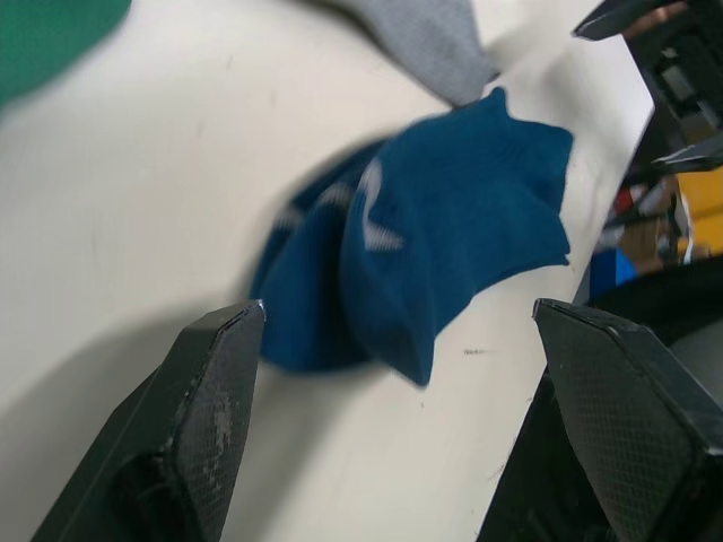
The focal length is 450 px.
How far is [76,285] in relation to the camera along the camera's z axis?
0.11m

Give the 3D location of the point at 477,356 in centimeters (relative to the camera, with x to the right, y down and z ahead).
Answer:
(5.0, 3.8, 19.3)

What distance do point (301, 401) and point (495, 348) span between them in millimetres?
106

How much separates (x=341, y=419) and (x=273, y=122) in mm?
104

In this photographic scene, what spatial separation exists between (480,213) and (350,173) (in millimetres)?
72

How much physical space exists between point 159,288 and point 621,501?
112mm

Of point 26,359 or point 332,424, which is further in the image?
point 332,424

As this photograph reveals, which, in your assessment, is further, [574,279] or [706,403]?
[574,279]

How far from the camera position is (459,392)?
0.592ft

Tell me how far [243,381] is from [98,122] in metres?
0.09

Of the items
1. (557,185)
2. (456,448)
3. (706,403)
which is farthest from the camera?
(557,185)

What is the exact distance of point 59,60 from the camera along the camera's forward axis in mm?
110

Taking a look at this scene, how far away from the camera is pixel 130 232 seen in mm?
117

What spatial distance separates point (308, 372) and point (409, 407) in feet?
0.15

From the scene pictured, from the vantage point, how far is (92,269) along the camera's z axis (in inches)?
4.29

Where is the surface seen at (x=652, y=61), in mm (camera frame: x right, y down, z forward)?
(161, -115, 244)

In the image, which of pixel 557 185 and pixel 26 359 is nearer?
pixel 26 359

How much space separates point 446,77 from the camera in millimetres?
230

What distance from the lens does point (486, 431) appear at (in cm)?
18.5

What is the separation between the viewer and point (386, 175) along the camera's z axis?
0.16 m

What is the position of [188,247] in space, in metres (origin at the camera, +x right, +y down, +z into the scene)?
(-0.049, -0.006, 0.126)

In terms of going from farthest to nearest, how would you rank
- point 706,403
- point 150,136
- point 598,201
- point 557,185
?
point 598,201 > point 557,185 > point 150,136 > point 706,403

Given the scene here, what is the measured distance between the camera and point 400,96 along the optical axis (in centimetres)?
21.1
